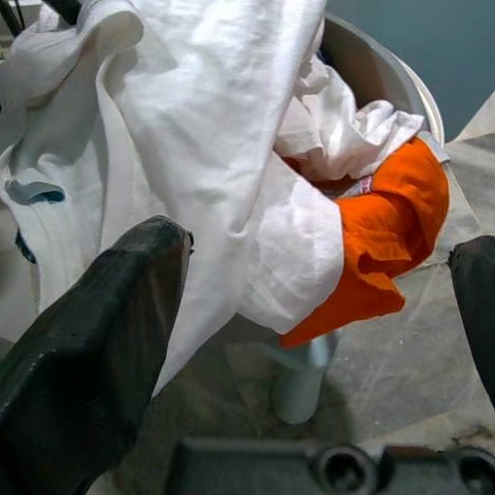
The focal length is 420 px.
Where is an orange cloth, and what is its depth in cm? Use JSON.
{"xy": [391, 224], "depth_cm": 29.3}
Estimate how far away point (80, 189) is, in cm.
25.5
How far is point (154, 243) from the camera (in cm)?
8.3
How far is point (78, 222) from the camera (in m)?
0.248
